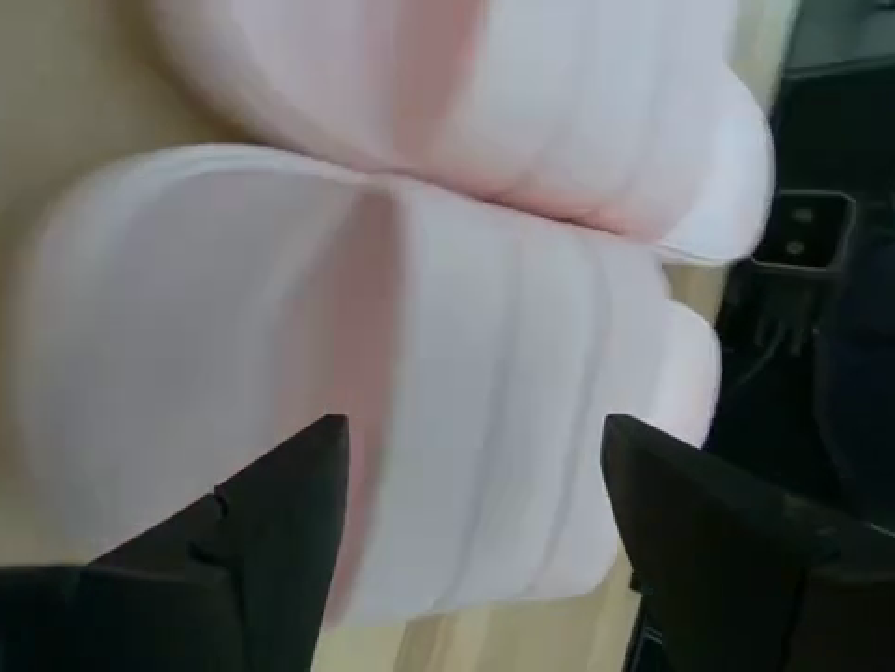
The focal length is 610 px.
Q1. Does the ray from the fingers go within 2 cm of the light pink slide at column 263, row 290? (yes/no)
A1. No.

Q2. Distance the end effector must still advance to draw even with the light pink slide at column 263, row 290, in centimeters? Number only.
A2. 1.3

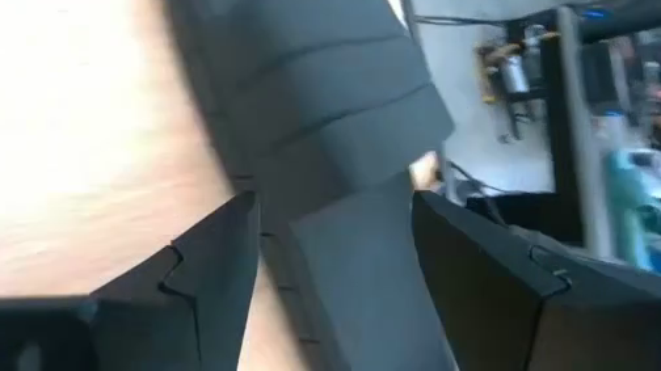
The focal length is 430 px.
Q3. Does the ray from the fingers go within 3 cm of the dark bumpy slide at column 323, row 109? (yes/no)
A3. Yes.

Q4. Distance the end effector must still advance to draw even with the dark bumpy slide at column 323, row 109, in centimeters? Number only.
A4. 3.3

